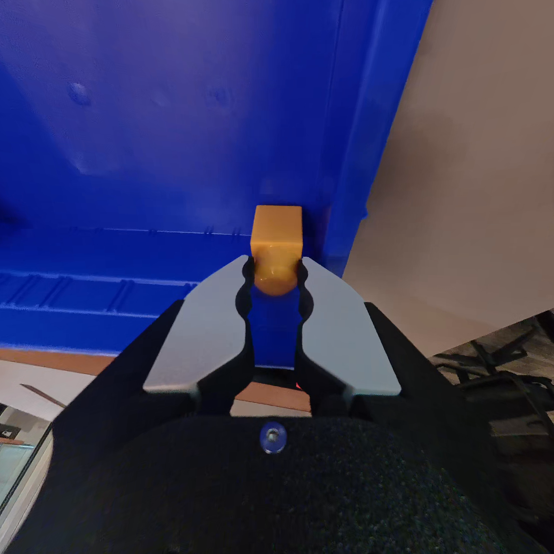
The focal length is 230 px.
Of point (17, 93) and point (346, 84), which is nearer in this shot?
point (346, 84)

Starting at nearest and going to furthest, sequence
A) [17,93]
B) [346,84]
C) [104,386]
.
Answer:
[104,386]
[346,84]
[17,93]

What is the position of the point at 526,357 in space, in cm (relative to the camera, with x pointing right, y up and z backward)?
(180.0, -58.3, -167.5)

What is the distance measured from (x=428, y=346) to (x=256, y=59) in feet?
1.183

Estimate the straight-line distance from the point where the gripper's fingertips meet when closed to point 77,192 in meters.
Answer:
0.158

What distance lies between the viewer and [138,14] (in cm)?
10.0

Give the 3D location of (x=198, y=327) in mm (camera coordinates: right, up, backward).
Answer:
(-27, -17, -80)

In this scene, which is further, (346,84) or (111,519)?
(346,84)

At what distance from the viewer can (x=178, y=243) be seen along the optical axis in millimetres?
184

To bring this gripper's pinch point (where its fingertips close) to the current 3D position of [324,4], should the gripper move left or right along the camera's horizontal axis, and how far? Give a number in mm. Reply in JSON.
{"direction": "right", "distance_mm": 20}

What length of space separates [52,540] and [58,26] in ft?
0.591

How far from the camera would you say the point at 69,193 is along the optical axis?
0.566 feet

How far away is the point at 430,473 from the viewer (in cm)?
4.5

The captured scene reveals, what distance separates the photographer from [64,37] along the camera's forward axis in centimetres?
10.7

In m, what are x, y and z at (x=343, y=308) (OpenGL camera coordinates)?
(0.026, -0.012, -0.090)

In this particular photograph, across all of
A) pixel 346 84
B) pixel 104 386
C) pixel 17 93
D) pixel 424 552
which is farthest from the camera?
pixel 17 93

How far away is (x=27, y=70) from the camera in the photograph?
11.8 centimetres

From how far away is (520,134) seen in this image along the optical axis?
12.5cm

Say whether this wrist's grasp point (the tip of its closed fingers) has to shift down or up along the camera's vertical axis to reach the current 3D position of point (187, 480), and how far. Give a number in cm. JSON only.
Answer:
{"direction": "down", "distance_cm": 4.7}

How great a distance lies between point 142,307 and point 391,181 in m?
0.180

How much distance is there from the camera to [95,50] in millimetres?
110

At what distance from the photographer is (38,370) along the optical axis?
1.082 feet

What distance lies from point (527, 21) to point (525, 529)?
69.56 inches

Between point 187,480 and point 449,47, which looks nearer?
point 187,480

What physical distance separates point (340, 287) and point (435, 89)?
0.109 metres

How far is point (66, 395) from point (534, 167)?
718 millimetres

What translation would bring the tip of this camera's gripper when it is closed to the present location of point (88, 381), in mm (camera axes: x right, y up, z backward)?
(-285, -167, -209)
